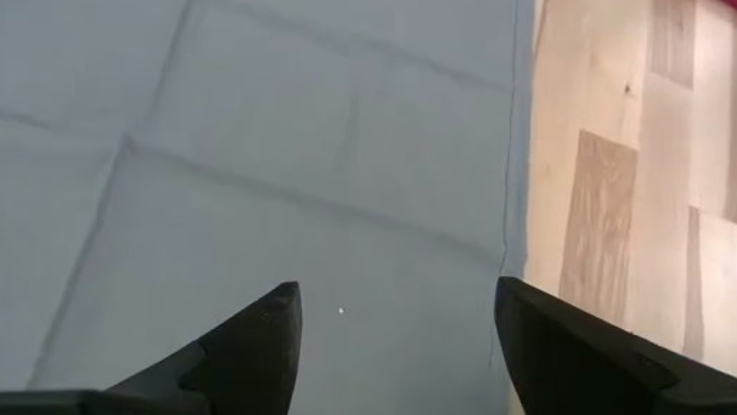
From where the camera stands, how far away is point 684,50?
0.380 meters

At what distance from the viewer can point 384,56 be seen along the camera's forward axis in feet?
0.999

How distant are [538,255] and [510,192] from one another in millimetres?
43

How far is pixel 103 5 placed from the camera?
266 mm

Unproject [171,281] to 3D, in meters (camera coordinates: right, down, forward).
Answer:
(-0.099, 0.037, 0.228)

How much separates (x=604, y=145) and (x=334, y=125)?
7.55 inches

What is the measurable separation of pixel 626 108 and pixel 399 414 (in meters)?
0.271

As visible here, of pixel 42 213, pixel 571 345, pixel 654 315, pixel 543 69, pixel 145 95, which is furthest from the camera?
pixel 543 69

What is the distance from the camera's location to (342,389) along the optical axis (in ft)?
0.765

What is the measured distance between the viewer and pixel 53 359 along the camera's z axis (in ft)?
0.672

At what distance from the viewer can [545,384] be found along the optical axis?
3.27 inches

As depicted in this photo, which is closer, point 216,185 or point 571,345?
point 571,345

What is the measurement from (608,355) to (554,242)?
240mm

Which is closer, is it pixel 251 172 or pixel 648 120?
pixel 251 172

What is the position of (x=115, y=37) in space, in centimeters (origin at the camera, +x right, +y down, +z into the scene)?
(-14.5, -9.7, 26.1)

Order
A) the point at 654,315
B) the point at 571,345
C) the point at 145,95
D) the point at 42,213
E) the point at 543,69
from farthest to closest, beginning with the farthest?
1. the point at 543,69
2. the point at 654,315
3. the point at 145,95
4. the point at 42,213
5. the point at 571,345

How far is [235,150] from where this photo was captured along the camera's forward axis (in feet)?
0.847

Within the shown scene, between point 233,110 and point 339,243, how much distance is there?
98mm

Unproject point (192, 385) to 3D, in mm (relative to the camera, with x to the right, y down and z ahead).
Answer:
(-23, 23, 58)

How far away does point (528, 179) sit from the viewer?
0.995ft

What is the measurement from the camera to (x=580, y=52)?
1.152ft

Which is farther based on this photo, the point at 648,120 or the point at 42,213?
the point at 648,120

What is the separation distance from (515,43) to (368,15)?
4.29 inches
